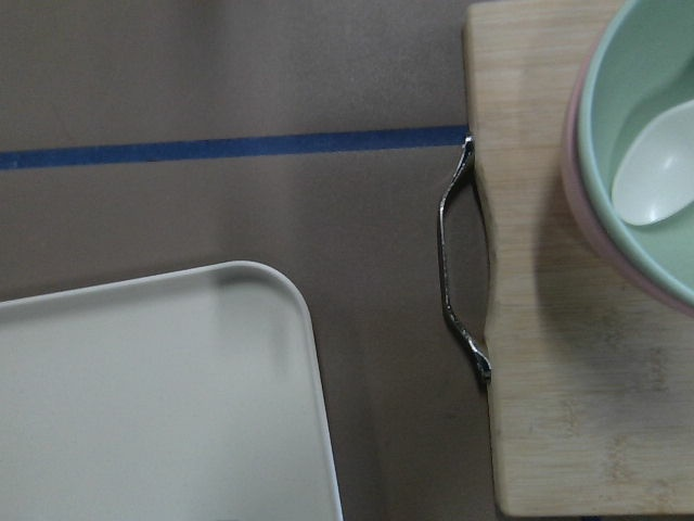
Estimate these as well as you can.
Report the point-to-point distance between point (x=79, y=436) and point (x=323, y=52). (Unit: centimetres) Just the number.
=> 23.1
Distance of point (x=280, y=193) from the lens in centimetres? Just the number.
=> 25.4
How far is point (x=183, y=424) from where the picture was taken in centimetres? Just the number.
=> 24.9
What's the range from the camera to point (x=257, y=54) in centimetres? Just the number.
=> 26.1
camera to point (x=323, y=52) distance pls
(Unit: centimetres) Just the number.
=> 25.8
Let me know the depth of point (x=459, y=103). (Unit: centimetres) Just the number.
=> 25.0
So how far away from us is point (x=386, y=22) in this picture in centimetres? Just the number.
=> 25.7
